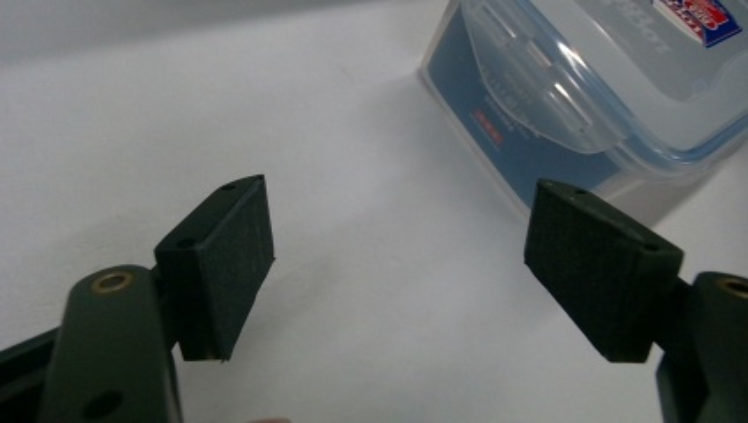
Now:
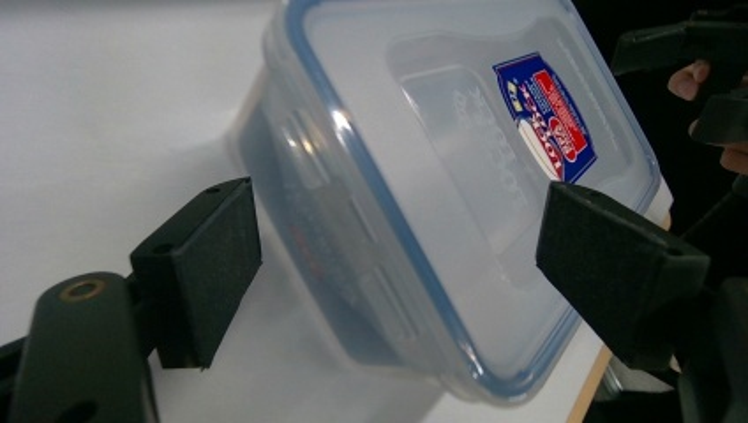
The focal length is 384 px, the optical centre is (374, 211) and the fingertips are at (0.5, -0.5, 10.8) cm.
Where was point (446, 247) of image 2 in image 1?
[606, 68]
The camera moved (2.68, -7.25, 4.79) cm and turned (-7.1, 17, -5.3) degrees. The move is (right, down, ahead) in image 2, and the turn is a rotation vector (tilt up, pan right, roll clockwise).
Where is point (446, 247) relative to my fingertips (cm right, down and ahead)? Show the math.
In image 1: (606, 68)
Lens distortion: small
With the camera's turn undone = (606, 68) rotated by (7.1, -17, 5.3) degrees = (491, 49)
Parallax in y = 49 - 247 = -198 px
Pixels from centre = 49 - 211 = -162 px
Depth = (focal length * move down - pixels from centre * move ahead) / parallax = (384 * (-7.25) - (-162) * 4.79) / (-198) = (-2784 - (-775.98)) / (-198) = -2008.02 / (-198) = 10.1 cm
Right of the camera = (x - centre x) * depth / focal length = (446 - 374) * 10.1 / 384 = 1.9 cm
Down from the camera = (y - centre y) * depth / focal length = (247 - 211) * 10.1 / 384 = 0.9 cm
From the fingertips = (right, down, depth) - fingertips = (1.9, 0.9, 10.1) - (0.5, -0.5, 10.8) = (1.4, 1.4, -0.7) cm
Is that point where the fingertips would close? maybe
